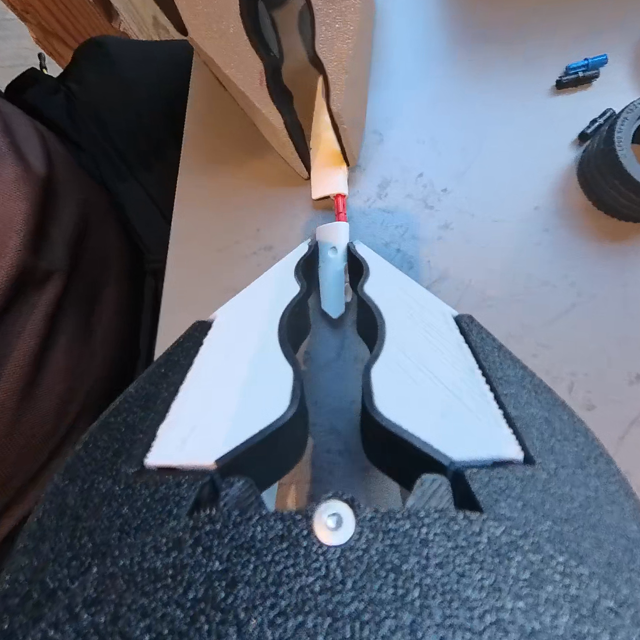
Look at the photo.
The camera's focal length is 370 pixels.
Prompt: From the camera, how far is point (357, 467)? Round it. Spell it out.
Response: Fourteen centimetres

Prompt: Figure out whether point (52, 285) or point (363, 117) is nearer the camera.
Response: Point (363, 117)

Prompt: Does point (71, 47) lie beyond 40 centimetres of the camera? (Y/N)
Response: Y

Prompt: Would you say point (602, 384) sits under 6 centimetres away from the camera? (Y/N)
Response: N

Prompt: Is the separation between point (48, 418) and the camera under 40 centimetres? (Y/N)
Response: Y

